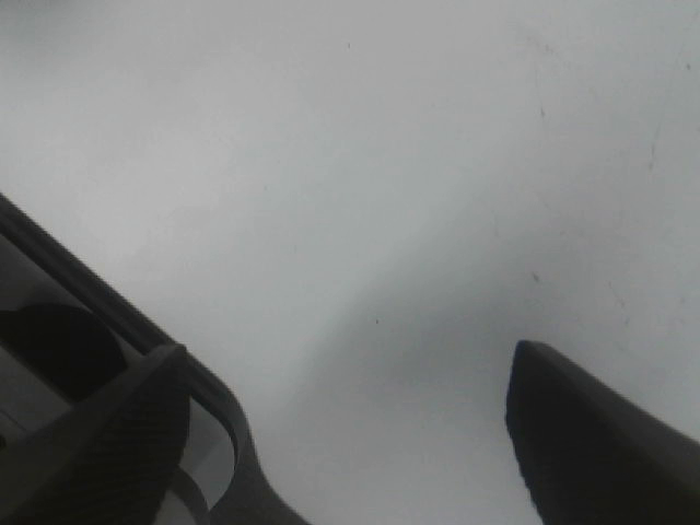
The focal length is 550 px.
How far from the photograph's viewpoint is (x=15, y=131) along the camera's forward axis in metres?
0.261

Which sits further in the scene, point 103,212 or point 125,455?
point 103,212

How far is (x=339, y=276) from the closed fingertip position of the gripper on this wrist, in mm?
147

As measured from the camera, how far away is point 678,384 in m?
0.272

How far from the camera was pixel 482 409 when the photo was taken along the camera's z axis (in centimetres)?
26.9

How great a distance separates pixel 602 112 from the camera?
0.892ft

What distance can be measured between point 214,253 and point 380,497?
0.468 feet

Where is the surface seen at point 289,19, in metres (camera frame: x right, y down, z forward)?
(-0.029, -0.108, 0.266)

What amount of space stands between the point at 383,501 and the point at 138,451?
0.665 feet

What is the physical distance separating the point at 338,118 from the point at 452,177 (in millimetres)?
63

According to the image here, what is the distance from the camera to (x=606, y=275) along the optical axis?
271 millimetres

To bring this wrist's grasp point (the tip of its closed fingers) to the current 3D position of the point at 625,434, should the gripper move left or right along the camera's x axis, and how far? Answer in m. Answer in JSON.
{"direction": "right", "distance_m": 0.040}

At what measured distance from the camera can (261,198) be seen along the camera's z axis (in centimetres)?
26.5

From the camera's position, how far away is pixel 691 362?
0.273 meters

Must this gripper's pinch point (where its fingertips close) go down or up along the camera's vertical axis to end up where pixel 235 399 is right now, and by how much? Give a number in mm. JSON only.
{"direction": "down", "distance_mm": 45}

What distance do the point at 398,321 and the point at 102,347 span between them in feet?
1.156

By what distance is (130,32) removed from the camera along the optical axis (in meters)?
0.264

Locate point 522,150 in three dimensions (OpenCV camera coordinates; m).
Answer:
(0.085, -0.045, 0.270)

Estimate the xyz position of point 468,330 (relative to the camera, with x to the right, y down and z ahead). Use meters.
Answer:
(0.058, 0.044, 0.269)

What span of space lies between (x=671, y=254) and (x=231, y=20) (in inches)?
9.59

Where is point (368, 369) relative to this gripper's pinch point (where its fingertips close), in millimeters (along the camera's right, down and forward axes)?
(9, 31, 146)

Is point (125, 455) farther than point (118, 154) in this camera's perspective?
No

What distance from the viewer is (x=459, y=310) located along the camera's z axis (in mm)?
269

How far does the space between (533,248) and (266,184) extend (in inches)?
5.30

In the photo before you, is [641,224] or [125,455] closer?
[125,455]
